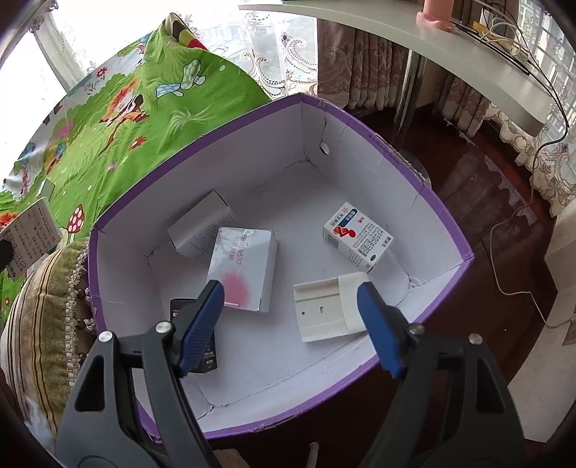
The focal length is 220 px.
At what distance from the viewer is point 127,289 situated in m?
0.203

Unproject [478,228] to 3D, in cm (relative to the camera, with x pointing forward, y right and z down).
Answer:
(75.7, 86.9, 2.3)

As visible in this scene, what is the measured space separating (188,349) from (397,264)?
23.6 centimetres

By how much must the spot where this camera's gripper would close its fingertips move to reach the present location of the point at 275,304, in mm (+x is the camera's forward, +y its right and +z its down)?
(108, -20, 55)

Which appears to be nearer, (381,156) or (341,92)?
(381,156)

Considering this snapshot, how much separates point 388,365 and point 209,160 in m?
0.243

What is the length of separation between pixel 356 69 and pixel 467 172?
793mm

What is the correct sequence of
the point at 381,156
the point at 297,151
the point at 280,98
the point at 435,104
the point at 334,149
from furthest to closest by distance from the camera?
the point at 435,104 > the point at 297,151 > the point at 334,149 > the point at 280,98 > the point at 381,156

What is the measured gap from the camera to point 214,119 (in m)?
0.233

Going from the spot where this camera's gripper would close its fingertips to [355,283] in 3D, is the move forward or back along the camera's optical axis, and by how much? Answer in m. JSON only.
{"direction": "forward", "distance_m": 0.084}

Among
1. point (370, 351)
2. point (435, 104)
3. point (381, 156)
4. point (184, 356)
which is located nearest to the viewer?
point (184, 356)

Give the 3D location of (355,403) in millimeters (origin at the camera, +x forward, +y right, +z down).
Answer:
(567, 226, 634)

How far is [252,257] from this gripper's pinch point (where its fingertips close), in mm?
107

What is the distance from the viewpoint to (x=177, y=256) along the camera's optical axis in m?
0.275

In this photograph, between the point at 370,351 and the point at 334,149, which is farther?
the point at 334,149

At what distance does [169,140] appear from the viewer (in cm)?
22.4

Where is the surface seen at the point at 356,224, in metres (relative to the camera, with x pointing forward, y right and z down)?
(0.225, 0.068, 0.001)

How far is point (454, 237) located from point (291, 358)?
199 mm

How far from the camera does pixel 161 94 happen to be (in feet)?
0.824

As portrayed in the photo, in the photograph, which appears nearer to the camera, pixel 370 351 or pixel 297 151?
pixel 370 351

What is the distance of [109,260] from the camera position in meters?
0.194

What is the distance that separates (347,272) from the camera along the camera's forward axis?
9.57 inches

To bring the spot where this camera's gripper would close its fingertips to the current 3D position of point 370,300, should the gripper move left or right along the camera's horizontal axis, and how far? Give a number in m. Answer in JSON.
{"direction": "right", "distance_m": 0.036}

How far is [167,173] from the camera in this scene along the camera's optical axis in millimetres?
207

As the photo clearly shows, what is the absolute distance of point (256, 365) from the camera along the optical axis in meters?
0.208

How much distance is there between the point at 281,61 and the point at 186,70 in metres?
0.563

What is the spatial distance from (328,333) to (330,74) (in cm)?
92.7
